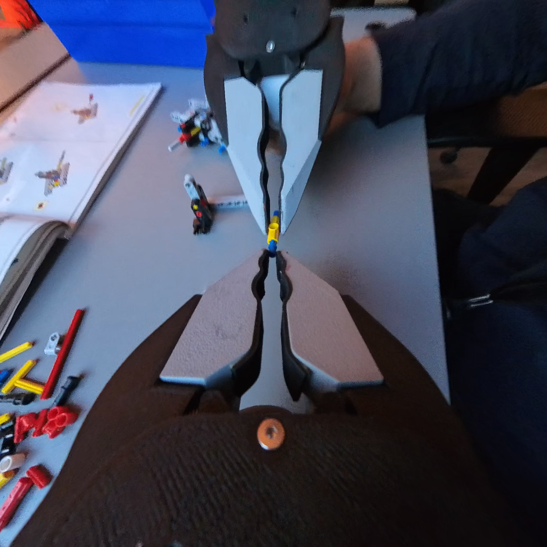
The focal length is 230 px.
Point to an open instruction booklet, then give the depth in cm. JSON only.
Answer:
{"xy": [74, 142], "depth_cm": 28.5}

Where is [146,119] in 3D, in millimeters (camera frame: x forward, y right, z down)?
(306, -169, -205)

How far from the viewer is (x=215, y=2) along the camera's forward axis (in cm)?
14.5

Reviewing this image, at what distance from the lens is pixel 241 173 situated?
156 millimetres

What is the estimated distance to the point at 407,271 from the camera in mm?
183

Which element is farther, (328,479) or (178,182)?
(178,182)

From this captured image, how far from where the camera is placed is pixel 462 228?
0.31 m

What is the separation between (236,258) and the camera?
0.20 m

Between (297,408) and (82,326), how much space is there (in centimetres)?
17.5

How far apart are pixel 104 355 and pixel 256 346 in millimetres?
158

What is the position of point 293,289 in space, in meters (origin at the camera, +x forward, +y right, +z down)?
(0.098, 0.009, 0.007)

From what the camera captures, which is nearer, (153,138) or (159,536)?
(159,536)

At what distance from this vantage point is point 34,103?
33.4 cm

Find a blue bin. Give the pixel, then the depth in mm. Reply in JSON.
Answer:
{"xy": [124, 26], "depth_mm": 333}

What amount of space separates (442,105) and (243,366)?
0.35 metres

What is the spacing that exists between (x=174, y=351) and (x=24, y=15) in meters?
2.97

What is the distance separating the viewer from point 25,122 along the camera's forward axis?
0.31m

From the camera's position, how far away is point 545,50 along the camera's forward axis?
0.22m

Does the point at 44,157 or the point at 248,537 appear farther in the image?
the point at 44,157
